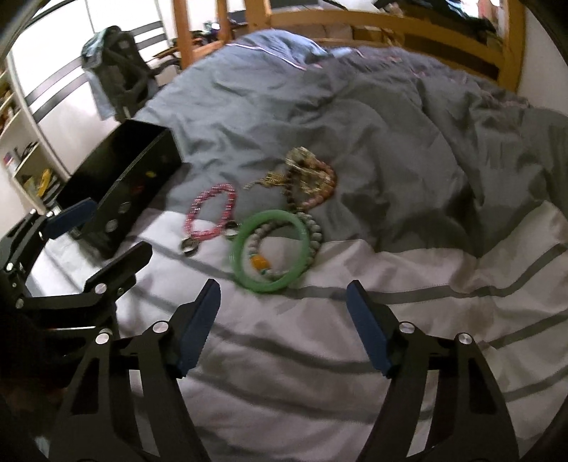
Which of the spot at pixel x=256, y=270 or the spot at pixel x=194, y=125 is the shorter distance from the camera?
The spot at pixel x=256, y=270
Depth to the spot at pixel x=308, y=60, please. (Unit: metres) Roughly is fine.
0.46 m
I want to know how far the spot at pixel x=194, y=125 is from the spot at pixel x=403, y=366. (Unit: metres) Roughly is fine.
0.37 m
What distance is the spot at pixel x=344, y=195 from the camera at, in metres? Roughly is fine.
0.20 m
